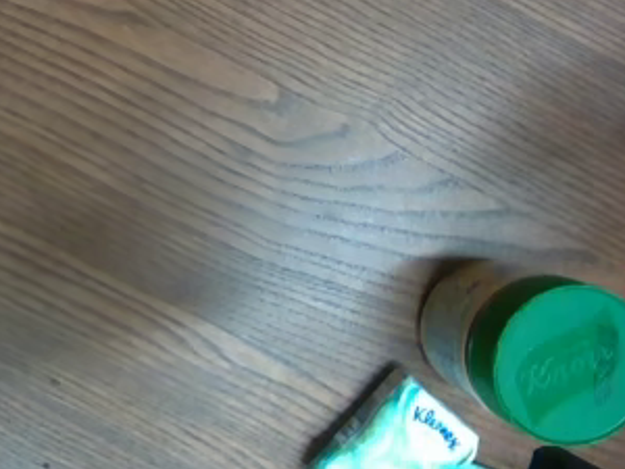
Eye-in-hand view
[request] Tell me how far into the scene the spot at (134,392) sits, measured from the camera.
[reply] 337 mm.
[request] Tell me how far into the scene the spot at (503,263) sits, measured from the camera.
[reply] 368 mm.
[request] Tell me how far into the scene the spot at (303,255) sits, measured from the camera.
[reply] 349 mm.
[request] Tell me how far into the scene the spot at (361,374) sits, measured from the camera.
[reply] 358 mm.
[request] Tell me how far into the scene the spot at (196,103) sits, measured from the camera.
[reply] 333 mm.
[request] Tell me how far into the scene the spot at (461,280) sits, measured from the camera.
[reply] 339 mm.
